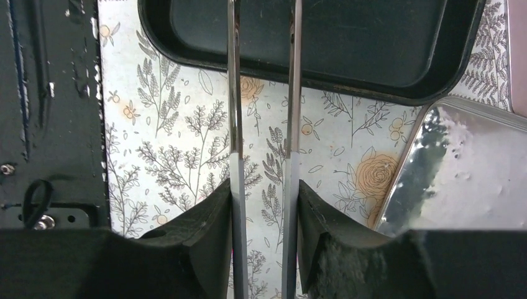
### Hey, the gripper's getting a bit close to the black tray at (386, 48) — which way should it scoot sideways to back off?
Left.

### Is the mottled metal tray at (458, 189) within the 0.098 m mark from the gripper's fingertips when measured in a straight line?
No.

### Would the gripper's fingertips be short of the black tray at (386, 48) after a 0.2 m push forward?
No.

